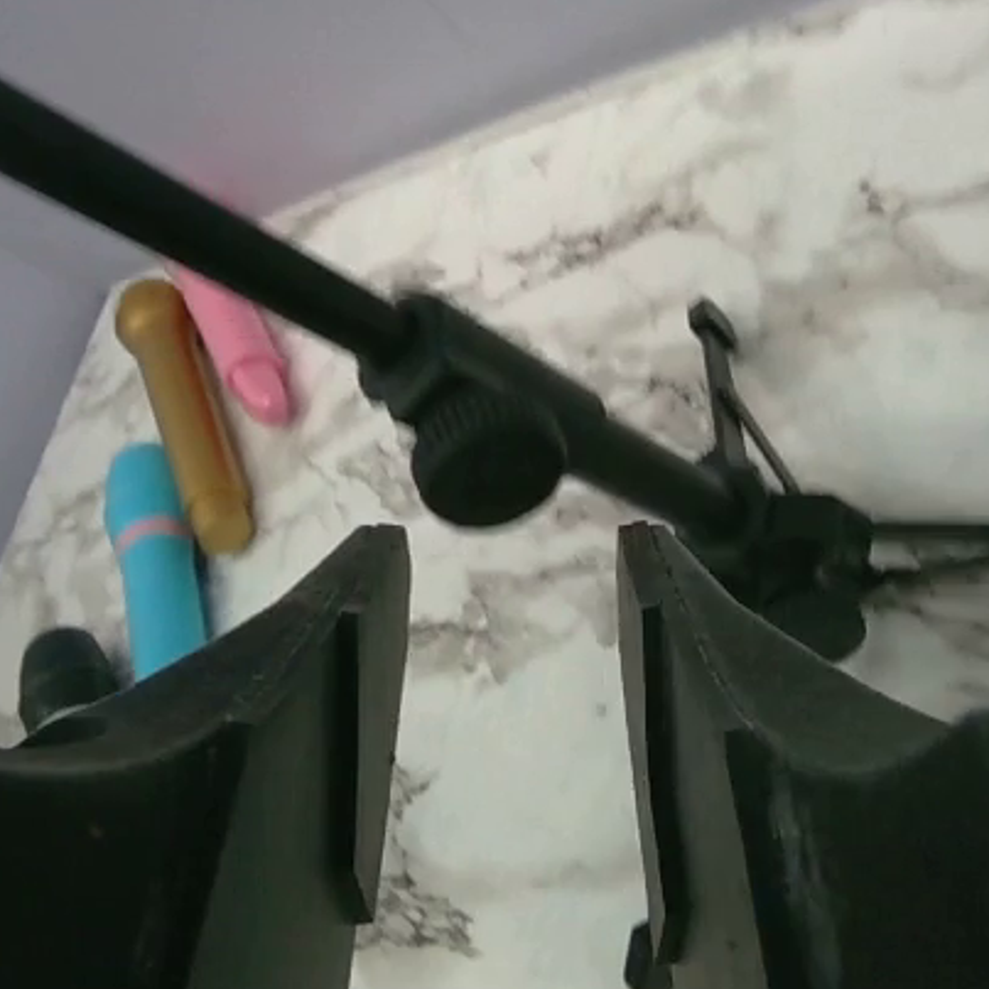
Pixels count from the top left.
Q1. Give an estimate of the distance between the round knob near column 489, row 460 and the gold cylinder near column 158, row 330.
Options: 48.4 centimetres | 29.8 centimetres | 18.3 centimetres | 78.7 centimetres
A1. 48.4 centimetres

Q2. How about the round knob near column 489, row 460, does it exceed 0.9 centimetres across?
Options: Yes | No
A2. Yes

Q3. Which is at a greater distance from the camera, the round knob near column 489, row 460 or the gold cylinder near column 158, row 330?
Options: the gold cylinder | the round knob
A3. the gold cylinder

